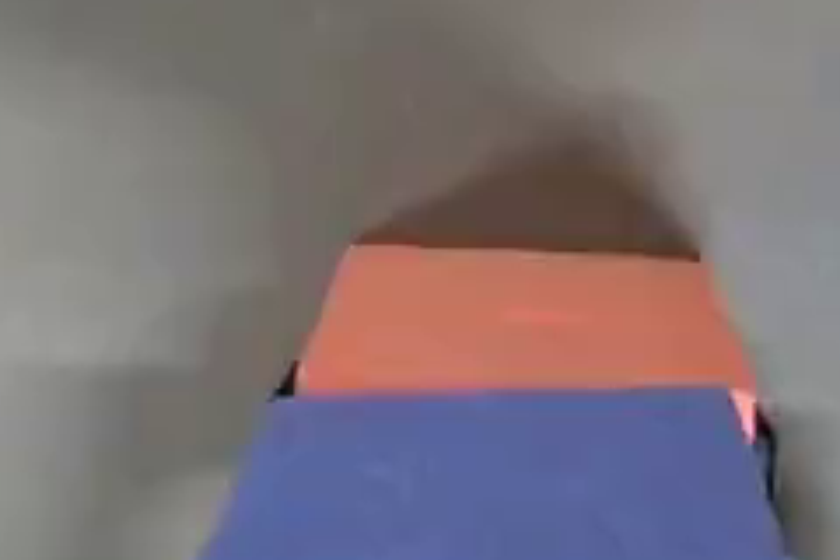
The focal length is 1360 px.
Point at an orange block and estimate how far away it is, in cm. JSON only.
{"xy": [414, 323], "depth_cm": 20.1}
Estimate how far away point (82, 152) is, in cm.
23.0
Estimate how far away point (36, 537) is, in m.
0.249
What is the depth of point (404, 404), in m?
0.158
